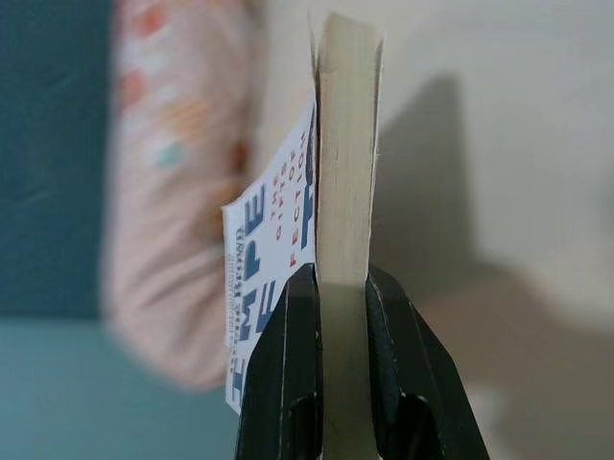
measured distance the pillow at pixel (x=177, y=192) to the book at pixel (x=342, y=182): 355 millimeters.
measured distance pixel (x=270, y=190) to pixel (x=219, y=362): 271 millimeters.
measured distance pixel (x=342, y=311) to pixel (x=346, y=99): 53 millimeters.
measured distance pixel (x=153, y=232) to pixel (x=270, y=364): 395 millimeters.
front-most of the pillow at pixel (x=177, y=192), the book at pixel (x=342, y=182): The book.
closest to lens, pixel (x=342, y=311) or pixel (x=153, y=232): Pixel (x=342, y=311).
